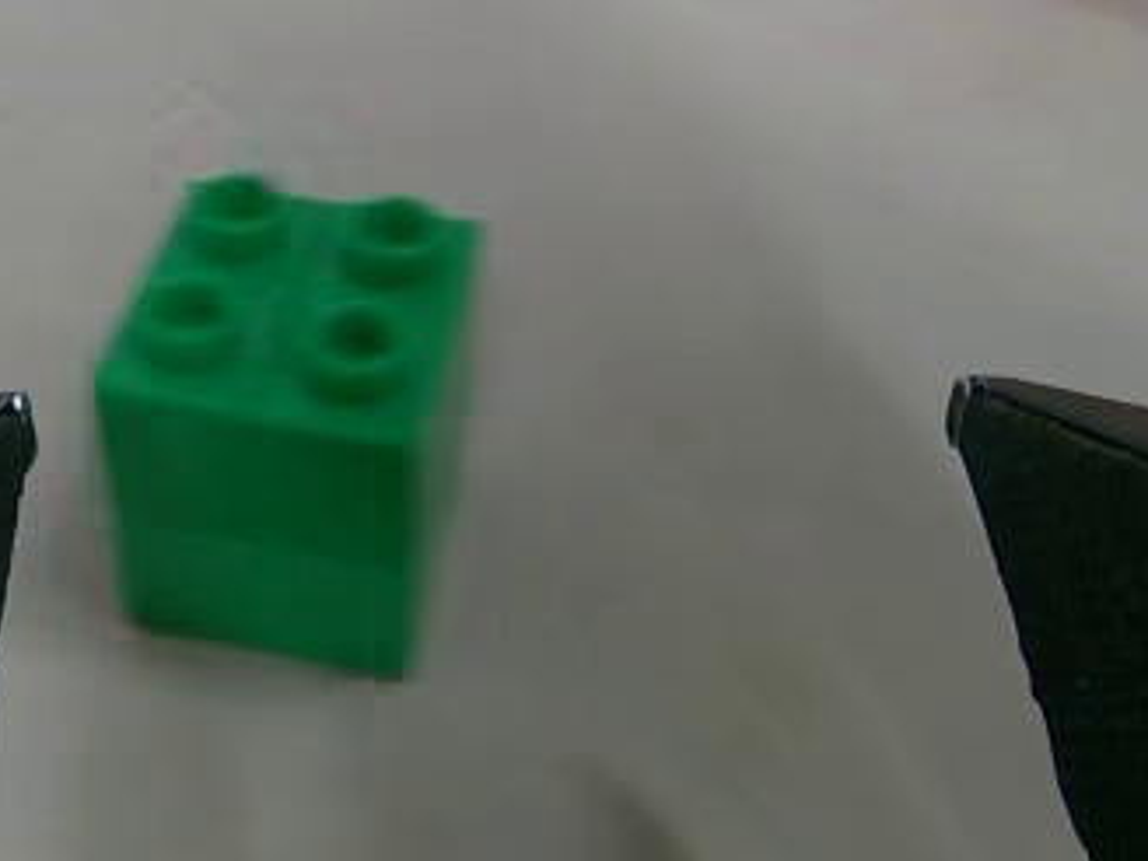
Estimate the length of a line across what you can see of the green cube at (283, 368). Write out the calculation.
True span ≈ 4.5 cm
Edge pixels: (244, 644), (308, 201)
Span in pixels = √((308 - 244)² + (644 - 201)²) = 448 px
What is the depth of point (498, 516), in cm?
15.1
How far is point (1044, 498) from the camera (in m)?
0.091
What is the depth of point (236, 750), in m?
0.132
